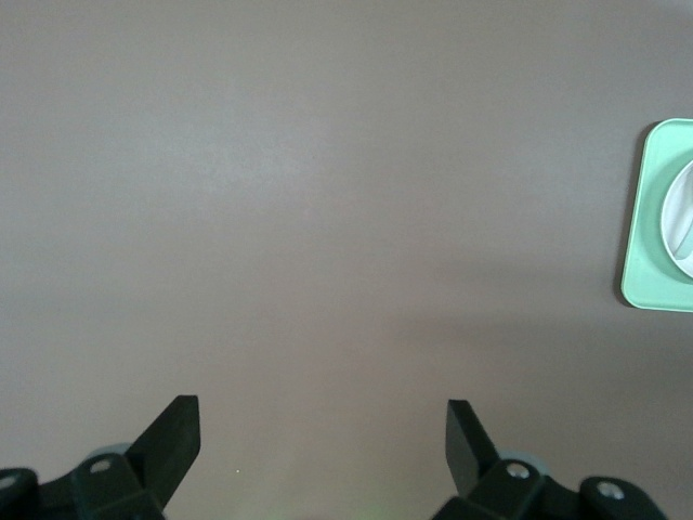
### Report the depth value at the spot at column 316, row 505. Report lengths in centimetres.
Roughly 67.7 cm.

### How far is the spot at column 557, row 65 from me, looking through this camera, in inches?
That's 22.5 in.

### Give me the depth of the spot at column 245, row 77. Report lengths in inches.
23.3 in from the camera.

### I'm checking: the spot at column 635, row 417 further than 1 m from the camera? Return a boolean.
false

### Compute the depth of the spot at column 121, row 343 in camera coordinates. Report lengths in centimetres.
It's about 65.5 cm away.

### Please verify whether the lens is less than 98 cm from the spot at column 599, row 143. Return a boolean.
true

